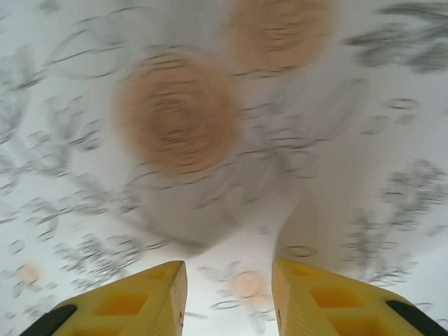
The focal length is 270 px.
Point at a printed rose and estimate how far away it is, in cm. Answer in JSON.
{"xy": [178, 104], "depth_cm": 8.6}
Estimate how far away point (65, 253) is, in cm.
11.0
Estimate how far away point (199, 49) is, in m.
0.080
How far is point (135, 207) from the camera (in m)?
0.099
